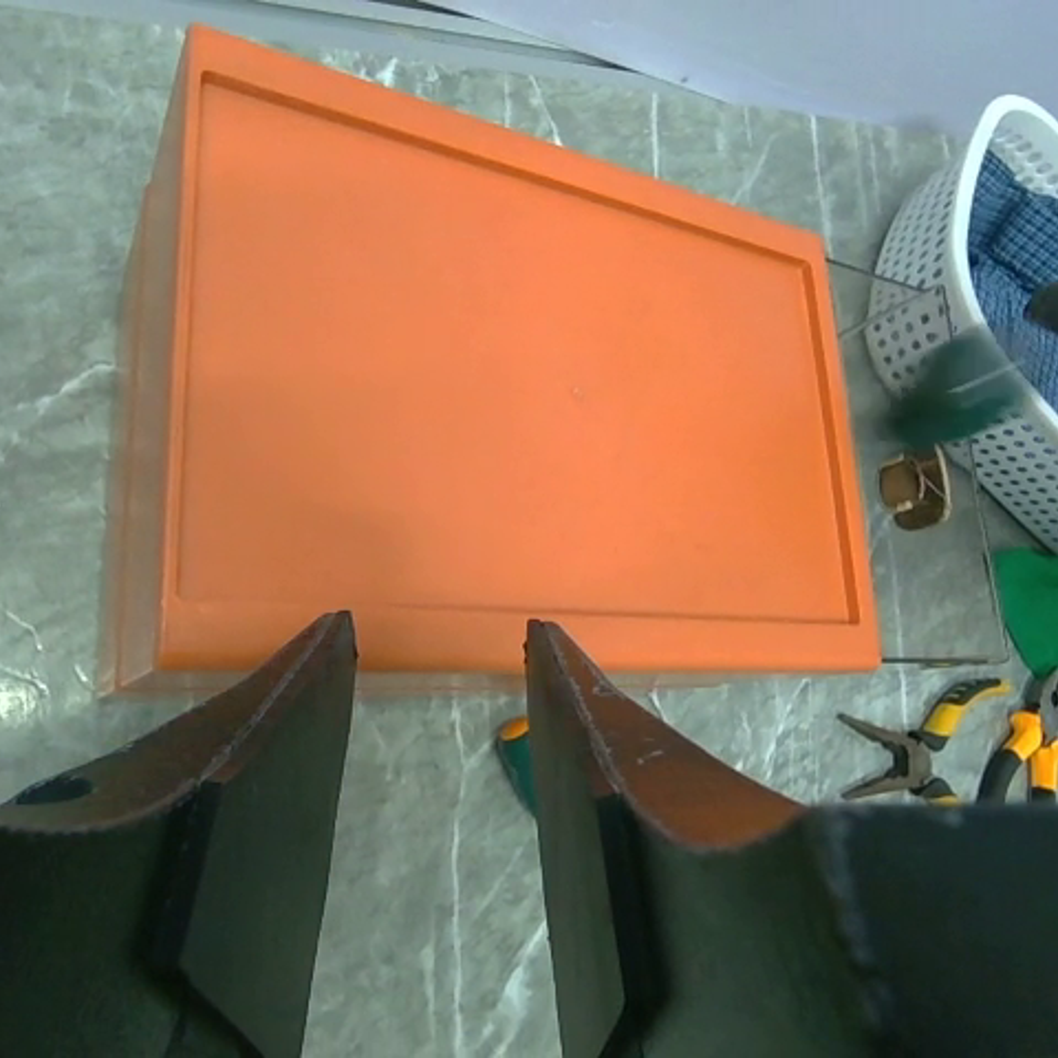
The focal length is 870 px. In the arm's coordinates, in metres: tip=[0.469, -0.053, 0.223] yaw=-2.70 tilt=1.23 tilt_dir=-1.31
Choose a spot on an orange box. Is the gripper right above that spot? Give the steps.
Orange box: pixel (468, 380)
Going straight down, the gripper lands at: (206, 725)
Offset right in the picture ≈ 0.033 m
Offset up in the picture ≈ 0.084 m
Picture right, in the arm's axes = (cos(yaw), sin(yaw)) = (cos(-2.70), sin(-2.70)) = (-0.904, -0.427)
Picture up, in the arm's axes = (-sin(yaw), cos(yaw)) = (0.427, -0.904)
Move = offset right × picture right + offset up × picture up = 0.033 × (-0.904, -0.427) + 0.084 × (0.427, -0.904) = (0.006, -0.090) m
Goal = tip + move = (0.469, -0.053) + (0.006, -0.090) = (0.475, -0.143) m
Length of the move = √(0.006² + (-0.090)²) = 0.090 m
Lined up (within 0.02 m)? 0.090 ≥ 0.02, so no
